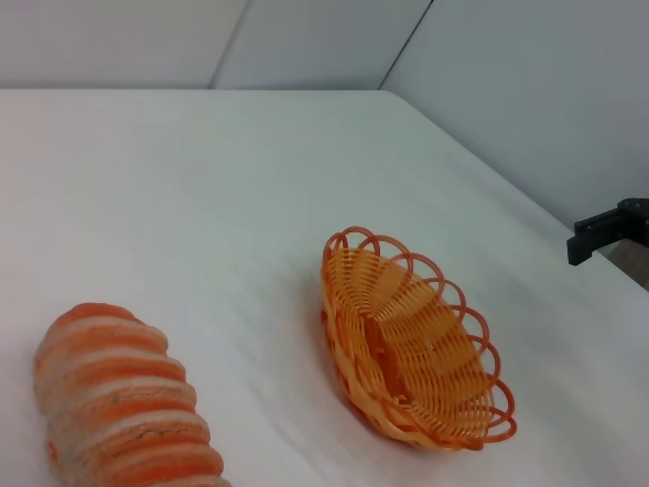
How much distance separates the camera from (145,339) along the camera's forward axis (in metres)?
0.31

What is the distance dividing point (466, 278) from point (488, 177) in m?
0.30

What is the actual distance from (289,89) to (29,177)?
0.42m

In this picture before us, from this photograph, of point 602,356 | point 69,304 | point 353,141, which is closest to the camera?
point 69,304

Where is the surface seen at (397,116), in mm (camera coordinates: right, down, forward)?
(96, -168, 890)

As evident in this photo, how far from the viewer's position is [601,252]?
0.88 meters

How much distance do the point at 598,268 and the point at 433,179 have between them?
23.1 cm

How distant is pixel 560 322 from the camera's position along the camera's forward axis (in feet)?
2.11

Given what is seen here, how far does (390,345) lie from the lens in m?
0.46

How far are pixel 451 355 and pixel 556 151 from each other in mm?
503

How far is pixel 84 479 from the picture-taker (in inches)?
9.87

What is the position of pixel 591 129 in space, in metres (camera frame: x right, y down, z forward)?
(0.327, -0.140, 0.839)

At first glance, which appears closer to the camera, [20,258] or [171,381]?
[171,381]

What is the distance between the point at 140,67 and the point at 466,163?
0.46m

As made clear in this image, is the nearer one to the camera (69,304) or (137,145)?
(69,304)

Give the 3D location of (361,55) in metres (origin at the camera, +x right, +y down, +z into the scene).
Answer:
(0.048, -0.240, 0.865)

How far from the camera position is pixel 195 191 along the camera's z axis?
49.9cm

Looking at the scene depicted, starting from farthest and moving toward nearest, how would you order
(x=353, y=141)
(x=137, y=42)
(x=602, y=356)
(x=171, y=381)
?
(x=353, y=141) → (x=602, y=356) → (x=137, y=42) → (x=171, y=381)

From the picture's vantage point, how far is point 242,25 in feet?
2.09

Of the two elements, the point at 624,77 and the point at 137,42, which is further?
the point at 624,77

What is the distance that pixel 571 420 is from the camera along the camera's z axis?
0.51m

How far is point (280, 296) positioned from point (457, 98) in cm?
57.1

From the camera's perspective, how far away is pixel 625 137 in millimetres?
818
